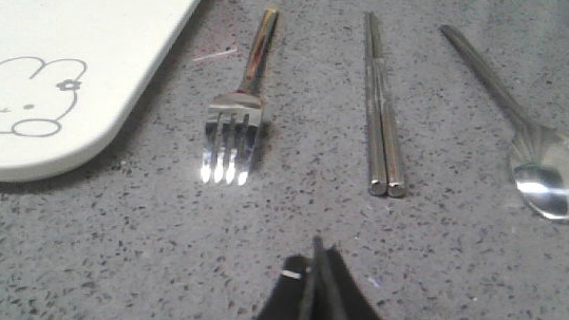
(1) What lateral offset separates the steel spoon from the gripper's fingertips?
[A] right: 10.2 cm
[B] left: 10.2 cm
Solution: [A] right: 10.2 cm
(2) Estimate depth: the steel spoon.
[A] 22.0 cm
[B] 36.1 cm
Solution: [A] 22.0 cm
